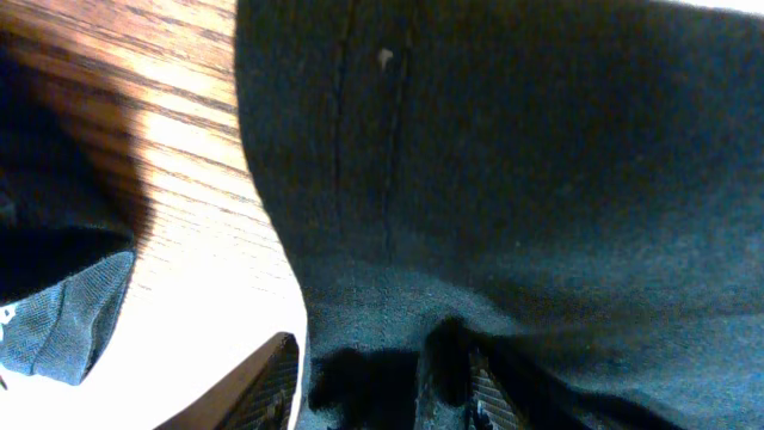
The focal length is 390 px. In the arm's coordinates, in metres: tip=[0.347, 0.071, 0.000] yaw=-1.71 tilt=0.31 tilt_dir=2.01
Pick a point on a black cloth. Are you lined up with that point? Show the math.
Black cloth: at (67, 246)
Where the gripper would land: (386, 332)
Gap right in the image ≈ -0.061 m
Gap up in the image ≈ 0.032 m
Image right, in the arm's axes = (cos(yaw), sin(yaw)) = (cos(-1.71), sin(-1.71)) = (-0.139, -0.990)
Image up, in the arm's axes = (-sin(yaw), cos(yaw)) = (0.990, -0.139)
Move = gap right × image right + gap up × image up = -0.061 × (-0.139, -0.990) + 0.032 × (0.990, -0.139) = (0.040, 0.056) m
Target = tip + move = (0.347, 0.071) + (0.040, 0.056) = (0.387, 0.127) m
Distance to move = √(0.040² + 0.056²) = 0.069 m
Lined up (within 0.02 m)? 0.069 ≥ 0.02, so no
